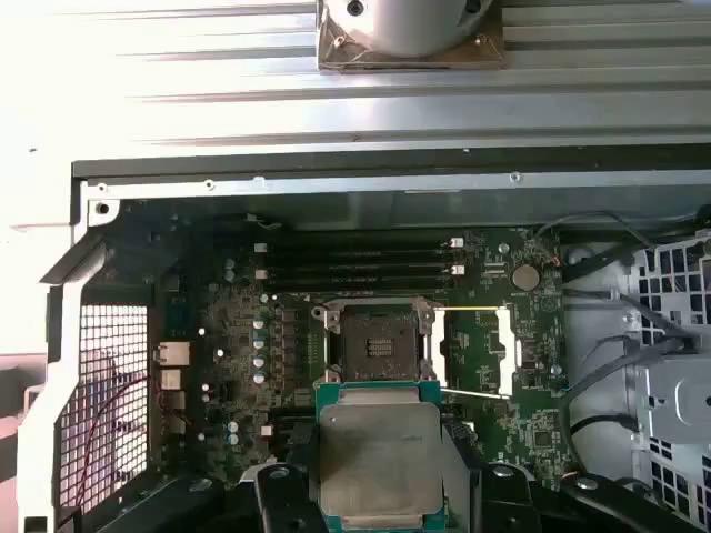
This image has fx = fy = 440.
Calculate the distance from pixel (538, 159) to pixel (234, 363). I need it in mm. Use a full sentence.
Between pixel (538, 159) and pixel (234, 363), the distance is 257 millimeters.
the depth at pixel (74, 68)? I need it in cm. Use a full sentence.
The depth of pixel (74, 68) is 38.3 centimeters.
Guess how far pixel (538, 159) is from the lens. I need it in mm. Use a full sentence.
Looking through the camera, pixel (538, 159) is about 196 millimeters away.
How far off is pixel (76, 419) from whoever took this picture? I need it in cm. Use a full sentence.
Seen from the camera, pixel (76, 419) lies at a depth of 22.4 centimeters.
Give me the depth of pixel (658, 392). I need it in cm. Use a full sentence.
Relative to the camera, pixel (658, 392) sits at a depth of 25.3 centimeters.
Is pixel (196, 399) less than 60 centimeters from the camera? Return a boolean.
True
